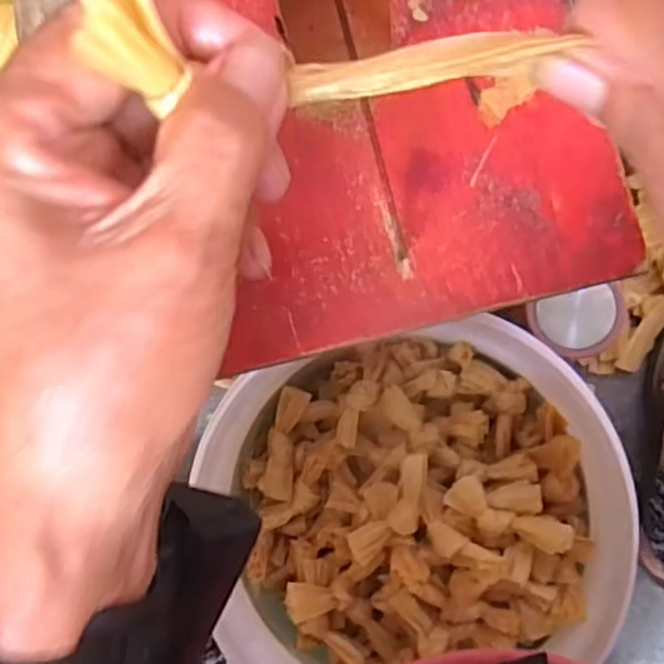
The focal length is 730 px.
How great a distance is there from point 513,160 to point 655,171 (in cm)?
9.0

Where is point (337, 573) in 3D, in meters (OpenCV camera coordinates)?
(0.004, 0.167, 0.500)

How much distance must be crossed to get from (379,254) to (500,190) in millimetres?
46

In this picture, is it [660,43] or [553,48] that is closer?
[660,43]

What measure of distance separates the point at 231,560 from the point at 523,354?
0.924ft

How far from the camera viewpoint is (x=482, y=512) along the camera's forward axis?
1.478ft

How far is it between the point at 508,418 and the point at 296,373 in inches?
5.93

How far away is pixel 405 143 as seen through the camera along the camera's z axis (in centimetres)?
25.2

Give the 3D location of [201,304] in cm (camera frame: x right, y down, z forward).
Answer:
(-2.7, -0.6, 15.5)

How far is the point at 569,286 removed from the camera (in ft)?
0.791

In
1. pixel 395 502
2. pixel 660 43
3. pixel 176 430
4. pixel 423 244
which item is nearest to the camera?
pixel 660 43

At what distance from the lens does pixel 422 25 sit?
0.256 meters

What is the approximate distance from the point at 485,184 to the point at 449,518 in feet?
0.907

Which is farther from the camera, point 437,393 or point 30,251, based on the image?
point 437,393

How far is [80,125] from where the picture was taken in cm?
16.0

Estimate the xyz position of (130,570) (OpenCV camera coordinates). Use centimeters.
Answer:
(-5.0, 5.9, 18.1)

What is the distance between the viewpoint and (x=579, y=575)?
0.465 metres

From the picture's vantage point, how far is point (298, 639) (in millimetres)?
496

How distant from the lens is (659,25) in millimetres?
143

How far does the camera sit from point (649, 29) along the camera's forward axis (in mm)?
146

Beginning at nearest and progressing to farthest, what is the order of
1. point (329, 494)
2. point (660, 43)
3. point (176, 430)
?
point (660, 43) → point (176, 430) → point (329, 494)

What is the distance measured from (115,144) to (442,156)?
118 mm

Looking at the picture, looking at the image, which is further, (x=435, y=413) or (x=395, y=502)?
(x=435, y=413)
